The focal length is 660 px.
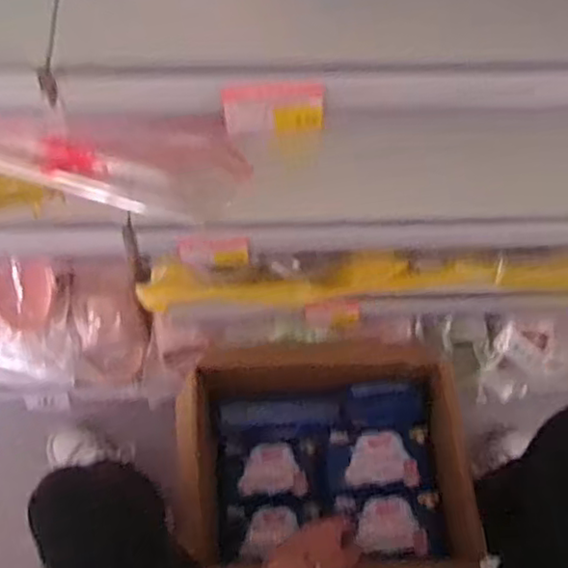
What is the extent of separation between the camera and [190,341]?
1.079m

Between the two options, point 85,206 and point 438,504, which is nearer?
point 85,206

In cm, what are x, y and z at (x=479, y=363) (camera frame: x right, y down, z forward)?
(31.5, 12.8, 104.9)

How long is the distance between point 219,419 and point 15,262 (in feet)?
1.307

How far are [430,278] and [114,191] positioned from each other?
1.342ft

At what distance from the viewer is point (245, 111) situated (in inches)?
18.84

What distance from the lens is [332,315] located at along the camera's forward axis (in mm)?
888

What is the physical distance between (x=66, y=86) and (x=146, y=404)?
0.662 meters

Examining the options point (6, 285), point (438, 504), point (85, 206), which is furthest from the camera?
point (6, 285)

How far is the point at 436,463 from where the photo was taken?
0.855 meters

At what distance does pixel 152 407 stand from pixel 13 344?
24.9 centimetres

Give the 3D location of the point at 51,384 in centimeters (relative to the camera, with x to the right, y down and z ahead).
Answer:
(-38.2, 16.6, 110.7)

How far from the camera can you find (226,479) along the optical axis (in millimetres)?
903

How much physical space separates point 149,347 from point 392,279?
1.449 ft

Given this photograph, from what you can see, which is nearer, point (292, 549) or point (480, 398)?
point (292, 549)

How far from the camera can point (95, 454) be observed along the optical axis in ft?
3.615

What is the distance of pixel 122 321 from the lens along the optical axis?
106.3 cm

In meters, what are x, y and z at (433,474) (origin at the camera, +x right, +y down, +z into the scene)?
(0.196, 0.250, 0.851)

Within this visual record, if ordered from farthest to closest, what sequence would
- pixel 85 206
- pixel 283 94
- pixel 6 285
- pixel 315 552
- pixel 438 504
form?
pixel 6 285 → pixel 438 504 → pixel 85 206 → pixel 315 552 → pixel 283 94

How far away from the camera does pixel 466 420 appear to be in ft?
3.440

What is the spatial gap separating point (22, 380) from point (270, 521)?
50.0 cm

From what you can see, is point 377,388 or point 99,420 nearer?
point 377,388

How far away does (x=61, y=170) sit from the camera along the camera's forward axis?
2.248 ft
